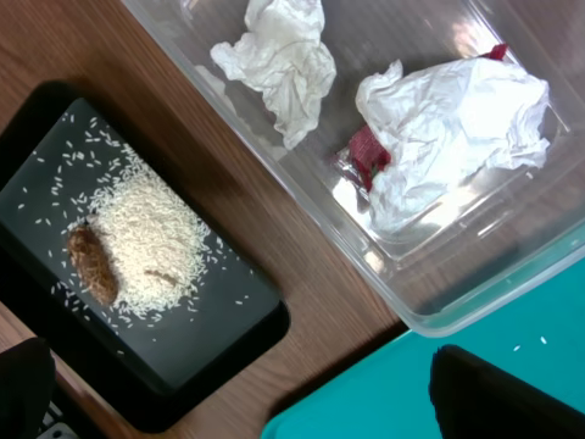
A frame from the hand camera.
**The brown scrap closer than 20 cm to the fingertips? (Y/N)**
N

**The red wrapper closer than 50 cm to the fingertips? (Y/N)**
Y

**The black tray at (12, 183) closer than 40 cm to the fingertips? (Y/N)**
Y

